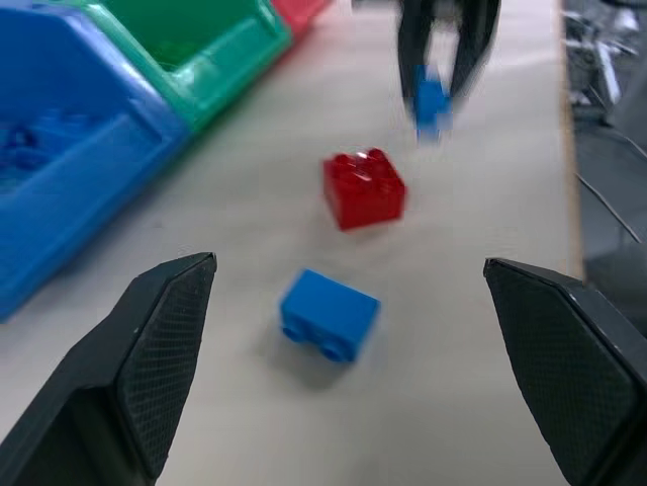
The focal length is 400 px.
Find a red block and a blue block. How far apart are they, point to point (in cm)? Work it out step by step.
Red block: at (365, 191), depth ≈ 17.9 cm
Blue block: at (329, 314), depth ≈ 14.0 cm
Offset in the image plane ≈ 5.1 cm
Depth offset = 17.9 - 14.0 = 3.9 cm
Straight-line distance = √(offset in the image plane² + depth offset²) = √(5.1² + 3.9²) = 6.4 cm
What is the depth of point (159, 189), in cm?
21.1
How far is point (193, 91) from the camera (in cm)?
20.1
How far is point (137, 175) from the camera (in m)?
0.17
